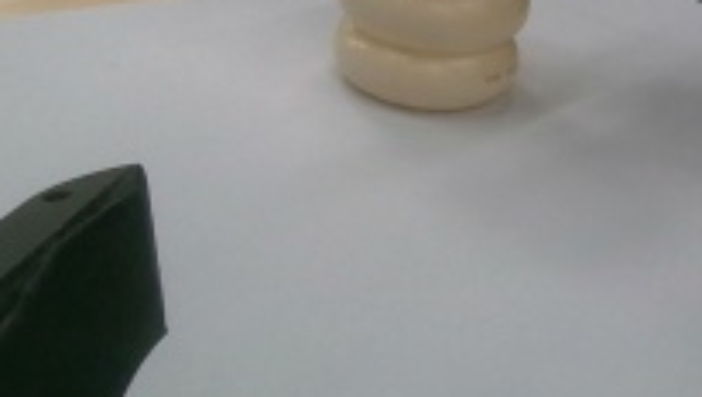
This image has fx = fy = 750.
Range to the point at (241, 282)?
A) 4.6 inches
B) 10.5 inches
C) 15.9 inches
D) 7.0 inches
B
Estimate how far from the lens the point at (35, 97) is.
A) 25.6 inches
B) 14.5 inches
B
In terms of distance from the camera, by what margin does the point at (566, 203) exceed the point at (683, 347)?
A) 5.4 inches
B) 0.8 inches
C) 1.5 inches
D) 2.8 inches
D
camera to the point at (419, 289) distance pls
A) 3.2 inches
B) 10.6 inches
C) 5.8 inches
D) 1.8 inches
B
How much distance separates the camera from the point at (255, 278)?
A) 7.0 inches
B) 16.2 inches
C) 10.6 inches
C
please estimate depth for the point at (515, 278)
A) 23.3 inches
B) 10.9 inches
B
